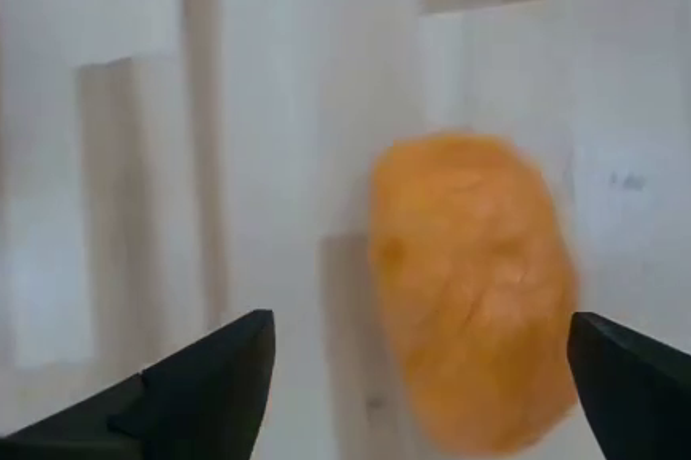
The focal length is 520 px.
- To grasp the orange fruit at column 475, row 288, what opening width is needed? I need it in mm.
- 53 mm
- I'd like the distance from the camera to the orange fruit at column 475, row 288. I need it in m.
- 0.128 m
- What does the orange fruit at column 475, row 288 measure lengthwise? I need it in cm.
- 8.8 cm
